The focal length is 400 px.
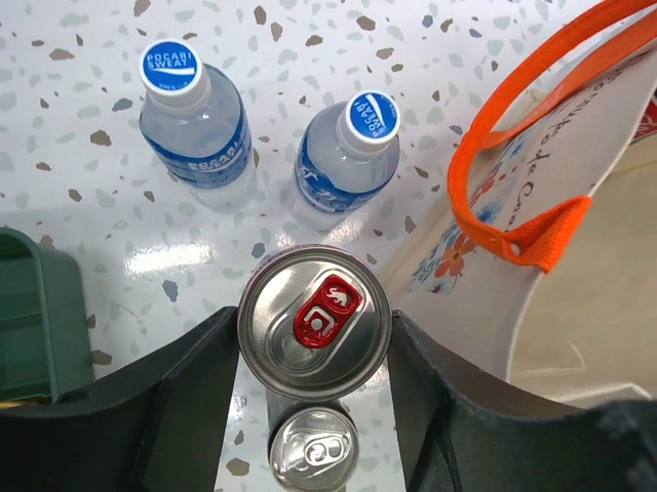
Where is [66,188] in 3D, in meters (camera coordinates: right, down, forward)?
(-0.249, -0.057, 0.367)

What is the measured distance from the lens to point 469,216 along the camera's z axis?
228 mm

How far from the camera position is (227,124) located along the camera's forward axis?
0.750 feet

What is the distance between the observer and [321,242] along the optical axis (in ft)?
1.32

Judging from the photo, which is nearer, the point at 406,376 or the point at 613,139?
the point at 406,376

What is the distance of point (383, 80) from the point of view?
0.43 m

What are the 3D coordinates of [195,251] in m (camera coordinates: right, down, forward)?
(-0.133, 0.002, 0.381)

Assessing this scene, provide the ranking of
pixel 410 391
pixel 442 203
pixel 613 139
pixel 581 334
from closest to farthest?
pixel 410 391 → pixel 613 139 → pixel 581 334 → pixel 442 203

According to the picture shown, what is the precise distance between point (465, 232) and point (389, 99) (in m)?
0.09

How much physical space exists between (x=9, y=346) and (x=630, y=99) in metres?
0.48

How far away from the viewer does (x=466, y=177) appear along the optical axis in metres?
0.28

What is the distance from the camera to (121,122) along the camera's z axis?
1.248 ft

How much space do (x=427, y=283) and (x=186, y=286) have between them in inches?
8.79

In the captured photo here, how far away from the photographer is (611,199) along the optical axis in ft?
1.37

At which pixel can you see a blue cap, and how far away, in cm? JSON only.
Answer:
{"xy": [171, 69], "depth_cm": 18.7}

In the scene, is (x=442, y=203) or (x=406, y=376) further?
(x=442, y=203)

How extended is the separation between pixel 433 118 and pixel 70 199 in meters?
0.37

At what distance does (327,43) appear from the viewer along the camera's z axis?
1.382 ft
